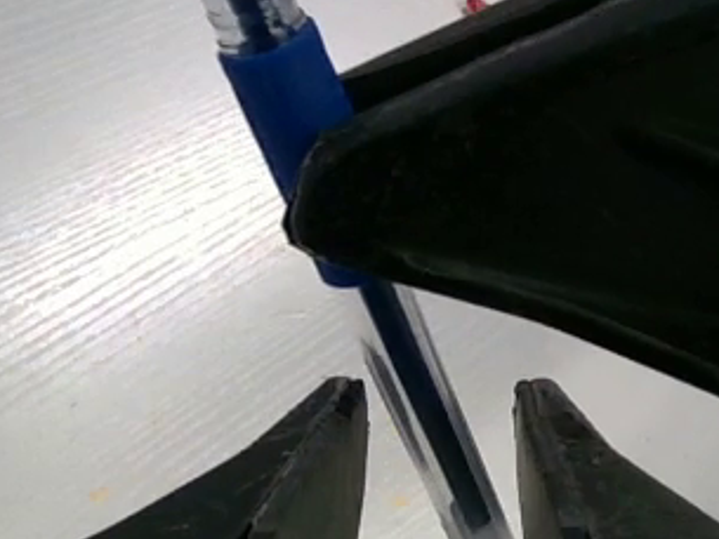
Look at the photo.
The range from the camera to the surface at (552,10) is 0.100 meters.
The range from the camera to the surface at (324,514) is 0.105 meters.
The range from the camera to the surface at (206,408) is 0.348 meters.
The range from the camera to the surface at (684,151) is 0.093 meters.
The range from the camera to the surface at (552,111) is 0.093 meters.
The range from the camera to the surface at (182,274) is 0.363 meters.
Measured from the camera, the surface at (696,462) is 0.404 meters away.
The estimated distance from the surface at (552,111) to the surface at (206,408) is 0.274 meters.
